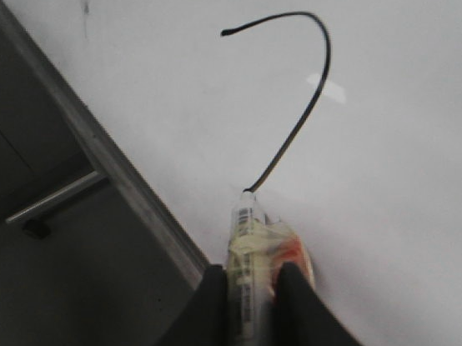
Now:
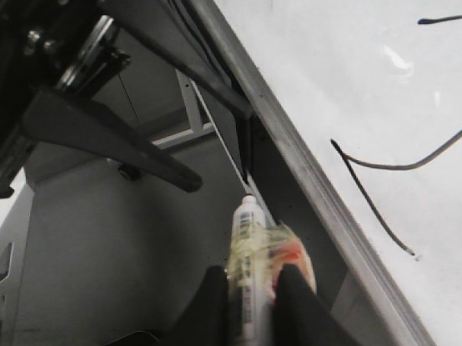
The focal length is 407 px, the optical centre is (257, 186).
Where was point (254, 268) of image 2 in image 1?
moved
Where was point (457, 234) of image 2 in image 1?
hidden
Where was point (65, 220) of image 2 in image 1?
out of view
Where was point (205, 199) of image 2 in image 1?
[126, 241]
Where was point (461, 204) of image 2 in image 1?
[298, 225]
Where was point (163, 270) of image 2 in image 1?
[92, 328]
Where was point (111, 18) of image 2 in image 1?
out of view
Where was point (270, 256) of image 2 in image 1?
moved
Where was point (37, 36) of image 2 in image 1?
out of view
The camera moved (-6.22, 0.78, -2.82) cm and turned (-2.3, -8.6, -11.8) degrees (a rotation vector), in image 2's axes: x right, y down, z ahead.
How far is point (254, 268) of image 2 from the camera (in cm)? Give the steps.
Same point in image 1: it moved, so can't triangulate
Estimated depth ≈ 10.9 cm
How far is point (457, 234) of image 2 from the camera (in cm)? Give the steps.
Same point in image 1: hidden, so can't triangulate
Estimated depth ≈ 21.3 cm
